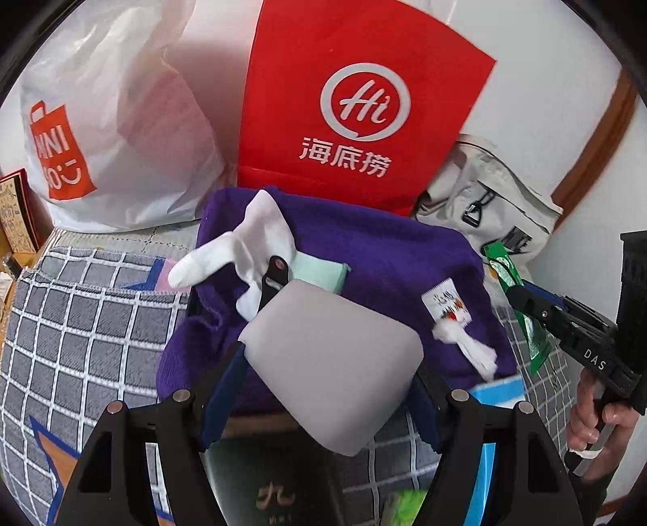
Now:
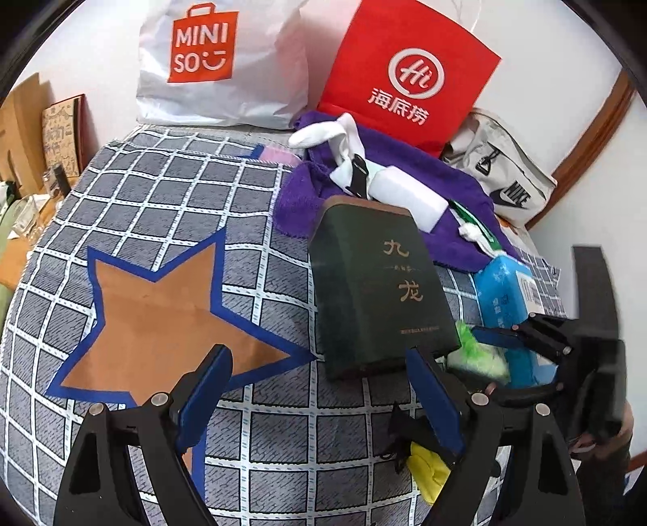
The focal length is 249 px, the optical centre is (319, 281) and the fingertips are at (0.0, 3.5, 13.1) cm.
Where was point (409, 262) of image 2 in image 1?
[293, 510]
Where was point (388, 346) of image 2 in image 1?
out of view
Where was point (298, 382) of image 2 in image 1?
out of view
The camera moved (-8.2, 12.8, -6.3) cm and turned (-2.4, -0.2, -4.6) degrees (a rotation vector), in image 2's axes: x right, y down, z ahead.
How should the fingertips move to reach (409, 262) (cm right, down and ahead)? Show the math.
In image 1: (293, 510)
Lens distortion: too large to triangulate
Depth ≈ 15.8 cm
Right of the camera ≈ 6.0 cm
Down from the camera ≈ -1.3 cm
From the fingertips = (right, down, depth) - fingertips = (6.0, -1.3, 15.8) - (0.0, 3.5, 13.1) = (6.0, -4.8, 2.7) cm
Would closing now pinch that exact spot? no
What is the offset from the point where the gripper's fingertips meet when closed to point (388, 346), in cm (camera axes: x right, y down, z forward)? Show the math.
In image 1: out of view, so can't triangulate
Depth ≈ 12.2 cm
Right of the camera ≈ 3.5 cm
Down from the camera ≈ 3.4 cm
From the fingertips = (right, down, depth) - fingertips = (3.5, 3.4, 12.2) - (0.0, 3.5, 13.1) = (3.5, -0.1, -0.9) cm
Would closing now pinch that exact spot? maybe
